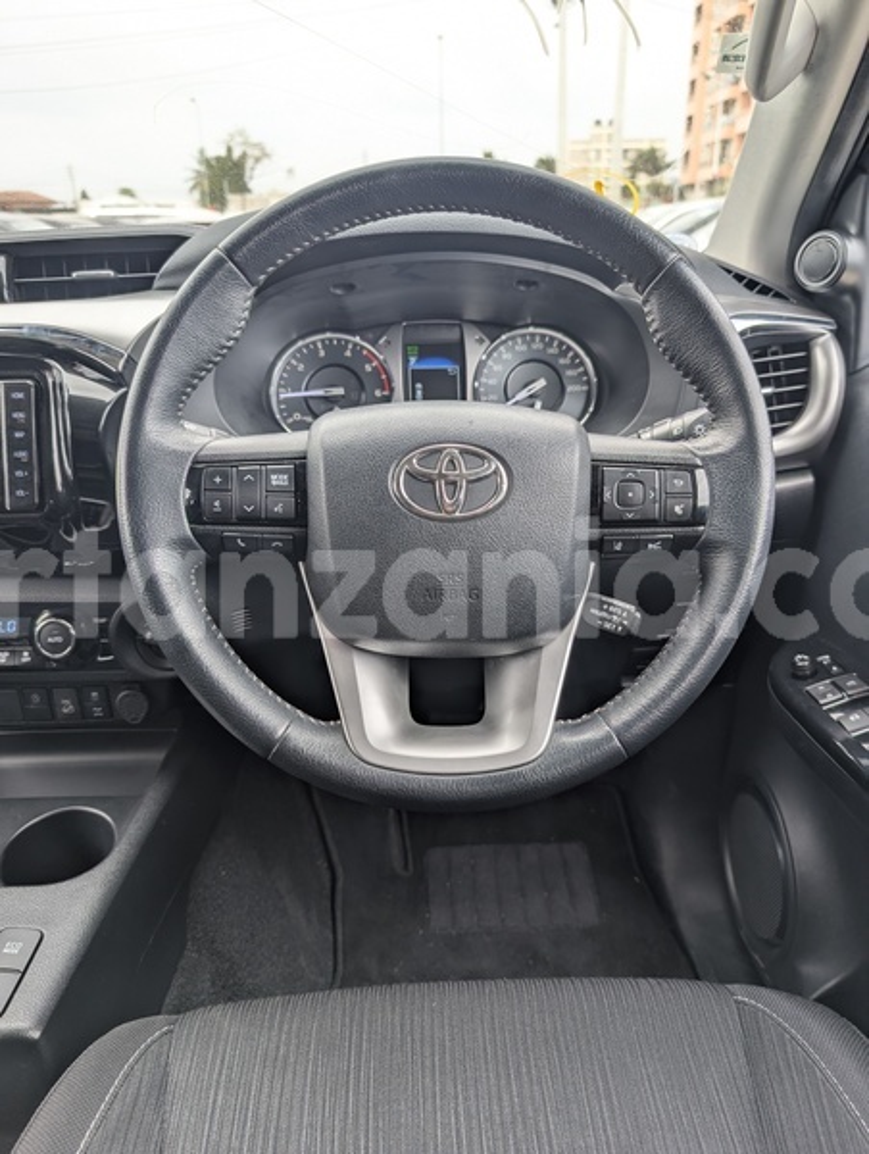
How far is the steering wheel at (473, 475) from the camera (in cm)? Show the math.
Endpoints: (114, 483), (775, 483)
True span ~ 40.5 cm
Span in the image = 775 - 114 = 661 px
Focal length ~ 800 px
Distance from the camera = focal length * true span / span in the image = 800 * 40.5 / 661 = 49.0 cm
